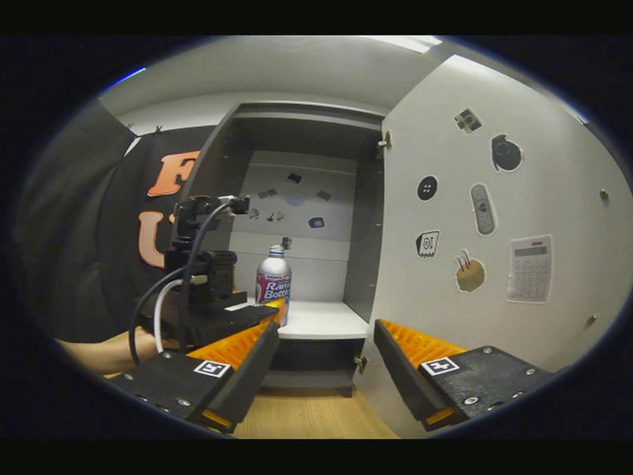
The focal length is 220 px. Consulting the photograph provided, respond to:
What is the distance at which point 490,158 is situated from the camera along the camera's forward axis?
0.133 meters

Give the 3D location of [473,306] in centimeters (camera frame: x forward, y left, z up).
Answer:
(14.3, -14.4, -7.1)

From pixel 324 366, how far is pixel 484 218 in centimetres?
59.6

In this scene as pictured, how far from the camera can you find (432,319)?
200mm

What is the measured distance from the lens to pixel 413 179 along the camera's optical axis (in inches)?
11.50

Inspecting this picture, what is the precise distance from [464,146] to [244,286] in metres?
0.716

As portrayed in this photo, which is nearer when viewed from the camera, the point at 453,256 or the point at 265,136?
the point at 453,256

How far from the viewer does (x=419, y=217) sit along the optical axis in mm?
269

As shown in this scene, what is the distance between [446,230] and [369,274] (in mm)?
286

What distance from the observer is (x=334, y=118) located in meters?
0.490

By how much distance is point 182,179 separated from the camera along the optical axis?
2.807 feet

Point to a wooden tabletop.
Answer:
[309,415]

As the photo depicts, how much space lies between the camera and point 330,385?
402 millimetres

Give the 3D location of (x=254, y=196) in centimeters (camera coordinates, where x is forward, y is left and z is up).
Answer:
(71.9, 22.5, 16.9)

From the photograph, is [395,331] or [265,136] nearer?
[395,331]

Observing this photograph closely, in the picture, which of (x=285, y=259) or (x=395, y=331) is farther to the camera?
(x=285, y=259)

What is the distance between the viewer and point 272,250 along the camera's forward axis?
43.9cm

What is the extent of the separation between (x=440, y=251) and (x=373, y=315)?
0.751 ft
